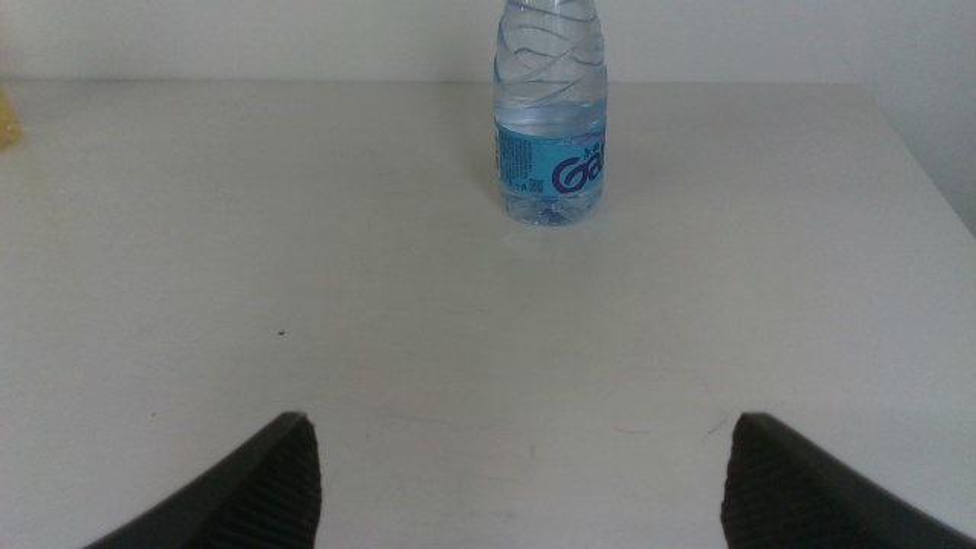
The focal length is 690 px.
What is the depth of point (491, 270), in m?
0.392
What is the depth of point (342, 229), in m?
0.434
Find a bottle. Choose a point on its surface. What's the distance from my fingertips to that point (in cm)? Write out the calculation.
Where the fingertips would meet: pixel (526, 457), depth ~ 11.9 cm
Bottle: pixel (551, 69), depth ~ 37.7 cm
Ahead = object depth - fingertip depth = 37.7 - 11.9 = 25.8 cm
Right of the fingertips ~ 2.8 cm
Down from the fingertips ~ -14.3 cm
Straight-line distance = sqrt(ahead**2 + right**2 + down**2) = sqrt(25.8**2 + 2.8**2 + (-14.3)**2) = 29.6 cm
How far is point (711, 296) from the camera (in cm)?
36.4
